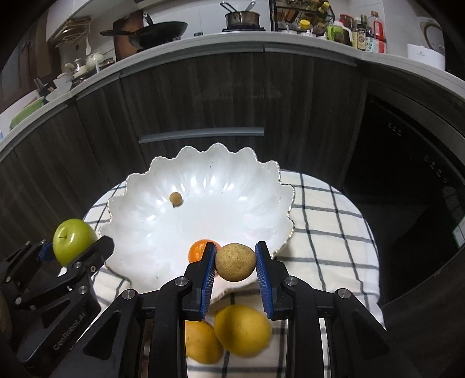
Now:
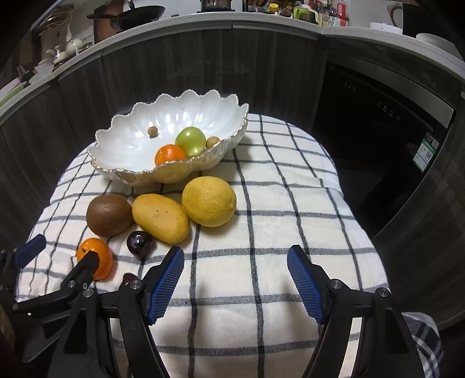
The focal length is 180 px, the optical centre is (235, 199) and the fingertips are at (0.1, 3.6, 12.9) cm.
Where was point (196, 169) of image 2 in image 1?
[229, 292]
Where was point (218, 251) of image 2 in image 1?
[248, 368]
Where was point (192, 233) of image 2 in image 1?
[223, 352]
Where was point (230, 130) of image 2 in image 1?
[269, 213]
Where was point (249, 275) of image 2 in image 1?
out of view
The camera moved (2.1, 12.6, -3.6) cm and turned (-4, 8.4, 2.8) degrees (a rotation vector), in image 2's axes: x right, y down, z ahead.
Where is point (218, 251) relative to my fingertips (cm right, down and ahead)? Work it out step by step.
Match in image 1: (248, 368)
Lens distortion: too large to triangulate
Depth ≈ 18.6 cm
Right of the camera = (x - centre x) × depth / focal length = (218 - 235) × 18.6 / 180 = -1.8 cm
Down from the camera = (y - centre y) × depth / focal length = (251 - 199) × 18.6 / 180 = 5.4 cm
From the fingertips = (right, down, depth) - fingertips = (-1.8, 5.4, 18.6) - (0.1, 3.6, 12.9) = (-1.9, 1.8, 5.7) cm
Would the fingertips close on that exact spot? no
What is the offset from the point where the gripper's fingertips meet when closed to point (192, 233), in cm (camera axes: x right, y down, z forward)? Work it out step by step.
Match in image 1: (223, 352)
Lens distortion: too large to triangulate
Depth ≈ 20.0 cm
Right of the camera ≈ -4.9 cm
Down from the camera ≈ 3.9 cm
From the fingertips = (right, down, depth) - fingertips = (-4.9, 3.9, 20.0) - (0.1, 3.6, 12.9) = (-5.0, 0.3, 7.1) cm
Would the fingertips close on that exact spot? no
